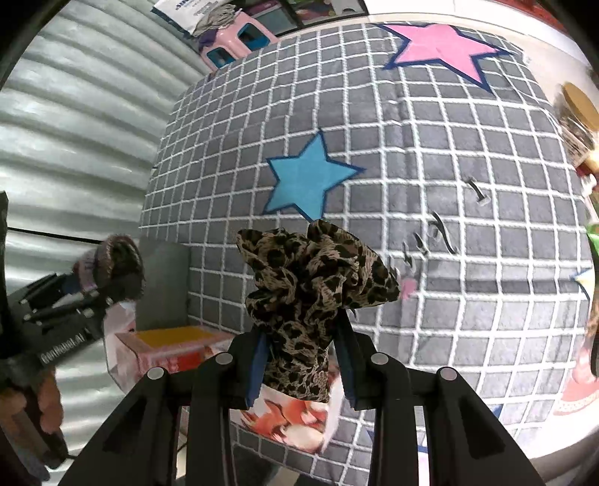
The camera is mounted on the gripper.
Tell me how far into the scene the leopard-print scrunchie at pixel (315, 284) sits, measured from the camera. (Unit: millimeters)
97 mm
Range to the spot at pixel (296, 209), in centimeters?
26.7 cm
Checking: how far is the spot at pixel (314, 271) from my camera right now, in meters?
0.099 m
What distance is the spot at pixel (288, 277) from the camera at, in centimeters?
9.9 cm
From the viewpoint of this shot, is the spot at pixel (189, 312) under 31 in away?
yes
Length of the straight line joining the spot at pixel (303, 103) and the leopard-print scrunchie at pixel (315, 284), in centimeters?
29.3 cm
